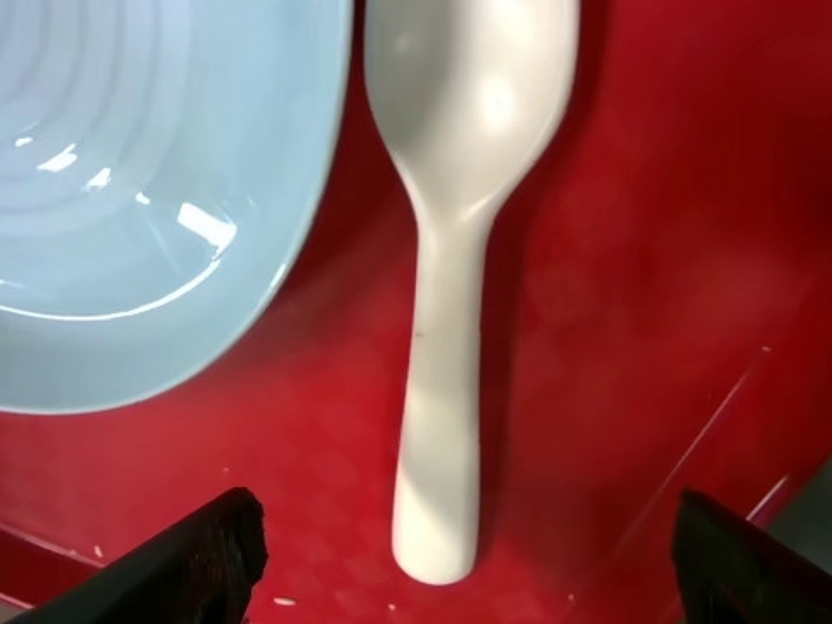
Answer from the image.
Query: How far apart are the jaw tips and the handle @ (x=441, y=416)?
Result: 3.0 centimeters, roughly.
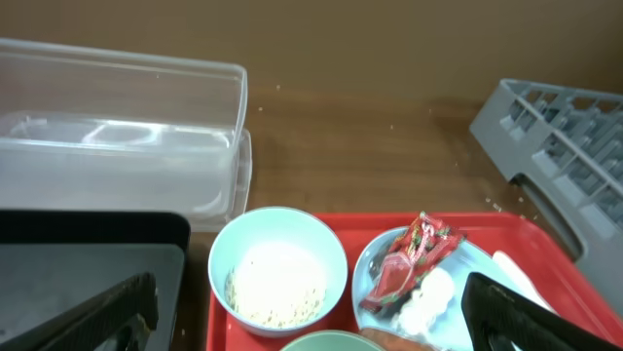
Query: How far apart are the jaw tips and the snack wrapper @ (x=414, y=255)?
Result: 25.3 centimeters, roughly.
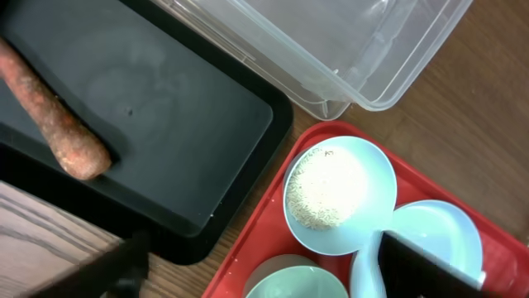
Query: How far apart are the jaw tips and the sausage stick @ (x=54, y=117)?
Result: 22.7 centimeters, roughly.
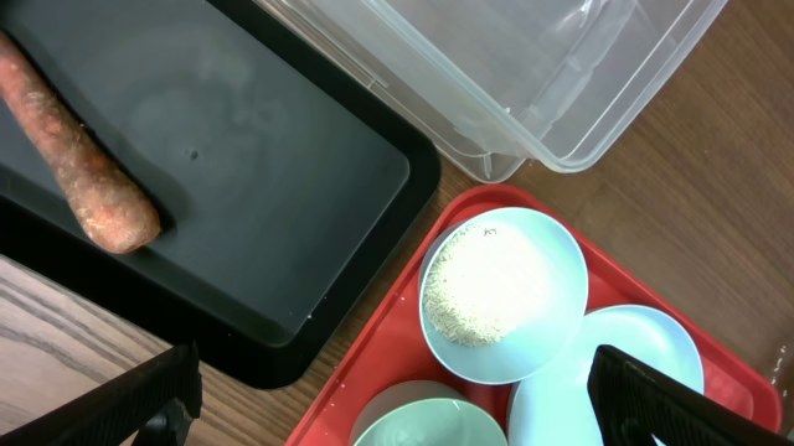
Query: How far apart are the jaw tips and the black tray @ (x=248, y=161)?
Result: 20.4 centimeters, roughly.
